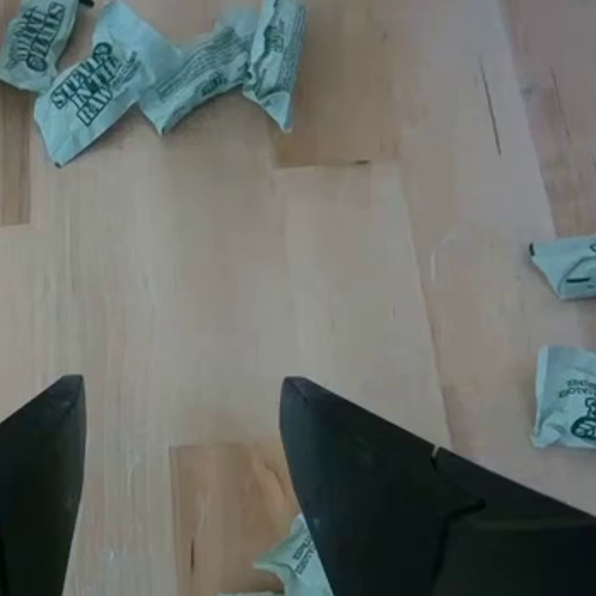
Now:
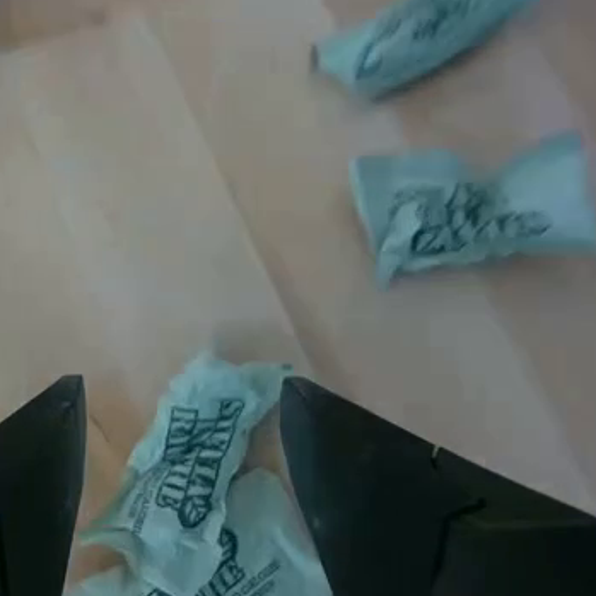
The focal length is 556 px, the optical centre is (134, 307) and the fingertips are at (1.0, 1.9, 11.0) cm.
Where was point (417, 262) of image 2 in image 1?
[574, 441]
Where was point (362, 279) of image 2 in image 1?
[521, 438]
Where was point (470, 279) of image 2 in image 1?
out of view
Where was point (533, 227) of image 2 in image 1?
out of view
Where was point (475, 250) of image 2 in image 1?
out of view
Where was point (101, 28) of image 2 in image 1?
[362, 172]
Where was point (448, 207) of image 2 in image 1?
out of view
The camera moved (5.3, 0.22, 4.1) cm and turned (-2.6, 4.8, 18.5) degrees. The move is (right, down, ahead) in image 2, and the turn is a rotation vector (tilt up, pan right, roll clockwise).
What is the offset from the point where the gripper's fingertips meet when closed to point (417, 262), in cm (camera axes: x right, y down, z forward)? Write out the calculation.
Same point in image 1: (574, 441)
Lens distortion: small
Without the rotation = (574, 441) rotated by (2.6, -4.8, -18.5) degrees = (516, 278)
Parallax in x = 516 - 417 = 99 px
Pixels from centre = 516 - 134 = 382 px
Depth = (focal length × move right - pixels from centre × move ahead) / parallax = (556 × 5.3 - 382 × 4.1) / 99 = (2946.8 - 1566.2) / 99 = 1380.6 / 99 = 13.9 cm
Right of the camera = (x - centre x) × depth / focal length = (417 - 134) × 13.9 / 556 = 7.1 cm
Down from the camera = (y - centre y) × depth / focal length = (262 - 307) × 13.9 / 556 = -1.1 cm
From the fingertips = (right, down, depth) - fingertips = (7.1, -1.1, 13.9) - (1.0, 1.9, 11.0) = (6.1, -3.0, 2.9) cm
Between the fingers? no
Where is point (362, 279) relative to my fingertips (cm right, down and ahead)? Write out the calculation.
Same point in image 1: (521, 438)
Lens distortion: small
Without the rotation = (521, 438) rotated by (2.6, -4.8, -18.5) degrees = (471, 291)
Parallax in x = 471 - 362 = 109 px
Pixels from centre = 471 - 134 = 337 px
Depth = (focal length × move right - pixels from centre × move ahead) / parallax = (556 × 5.3 - 337 × 4.1) / 109 = (2946.8 - 1381.7) / 109 = 1565.1 / 109 = 14.4 cm
Right of the camera = (x - centre x) × depth / focal length = (362 - 134) × 14.4 / 556 = 5.9 cm
Down from the camera = (y - centre y) × depth / focal length = (279 - 307) × 14.4 / 556 = -0.7 cm
From the fingertips = (right, down, depth) - fingertips = (5.9, -0.7, 14.4) - (1.0, 1.9, 11.0) = (4.9, -2.6, 3.4) cm
Between the fingers? no
